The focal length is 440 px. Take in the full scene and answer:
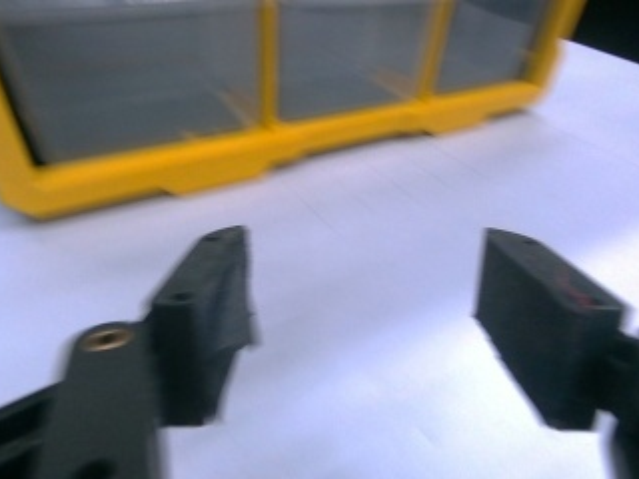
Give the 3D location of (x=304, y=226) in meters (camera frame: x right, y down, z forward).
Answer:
(-0.008, -0.007, 0.225)

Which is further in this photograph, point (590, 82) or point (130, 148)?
point (590, 82)

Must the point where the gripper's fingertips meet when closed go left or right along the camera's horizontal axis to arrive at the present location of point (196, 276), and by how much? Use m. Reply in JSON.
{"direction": "left", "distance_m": 0.033}

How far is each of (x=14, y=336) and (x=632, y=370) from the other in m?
0.186

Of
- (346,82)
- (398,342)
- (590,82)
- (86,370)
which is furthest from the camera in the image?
(590,82)

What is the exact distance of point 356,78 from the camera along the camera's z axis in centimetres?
27.4

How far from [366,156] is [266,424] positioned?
0.643 feet

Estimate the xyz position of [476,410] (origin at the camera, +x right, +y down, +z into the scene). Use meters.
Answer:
(0.055, 0.060, 0.151)

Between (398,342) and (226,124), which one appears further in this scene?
(226,124)

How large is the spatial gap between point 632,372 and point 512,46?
1.097ft

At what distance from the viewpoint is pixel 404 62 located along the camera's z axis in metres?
0.285

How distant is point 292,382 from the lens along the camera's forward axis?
154 millimetres

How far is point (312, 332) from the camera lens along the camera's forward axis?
172mm

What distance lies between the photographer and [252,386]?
0.496ft

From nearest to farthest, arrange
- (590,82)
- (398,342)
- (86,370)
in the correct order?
(86,370) < (398,342) < (590,82)

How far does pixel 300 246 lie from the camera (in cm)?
21.2

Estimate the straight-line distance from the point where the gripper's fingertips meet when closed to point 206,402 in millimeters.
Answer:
52

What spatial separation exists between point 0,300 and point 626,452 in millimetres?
203

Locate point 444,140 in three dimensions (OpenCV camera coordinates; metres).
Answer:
(0.093, -0.074, 0.322)

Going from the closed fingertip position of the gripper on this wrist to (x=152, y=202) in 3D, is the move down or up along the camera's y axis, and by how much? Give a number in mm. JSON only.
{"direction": "up", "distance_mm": 27}

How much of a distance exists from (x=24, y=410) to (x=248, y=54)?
0.204m

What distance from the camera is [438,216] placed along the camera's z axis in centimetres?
24.3

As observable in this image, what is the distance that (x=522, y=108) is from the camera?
38.8cm

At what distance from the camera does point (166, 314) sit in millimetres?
71

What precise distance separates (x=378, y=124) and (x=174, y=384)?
0.818 feet

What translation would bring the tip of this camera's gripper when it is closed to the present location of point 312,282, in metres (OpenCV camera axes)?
(-0.013, 0.012, 0.081)
